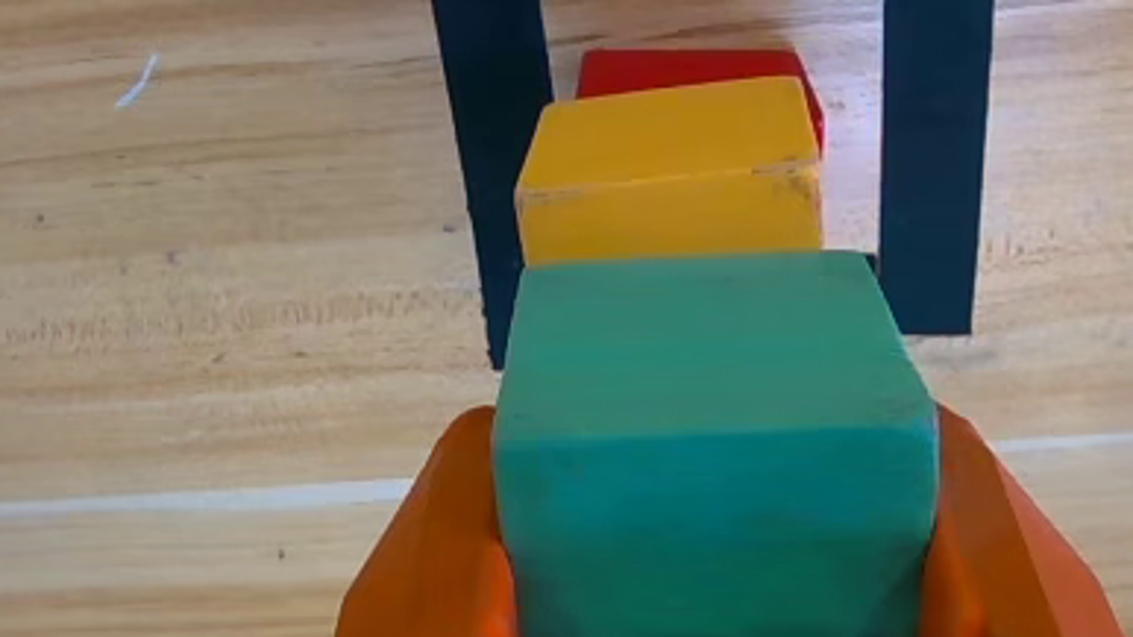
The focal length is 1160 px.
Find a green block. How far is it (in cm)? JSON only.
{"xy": [720, 421], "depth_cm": 10.9}
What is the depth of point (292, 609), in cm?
28.6
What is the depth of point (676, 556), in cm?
11.4
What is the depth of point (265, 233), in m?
0.23
